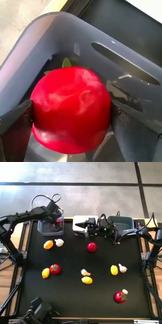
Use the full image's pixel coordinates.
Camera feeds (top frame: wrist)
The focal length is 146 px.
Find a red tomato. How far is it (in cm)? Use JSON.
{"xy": [71, 108], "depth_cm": 8.9}
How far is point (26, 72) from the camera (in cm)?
13.7
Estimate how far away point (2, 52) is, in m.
1.08
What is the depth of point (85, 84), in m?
0.09
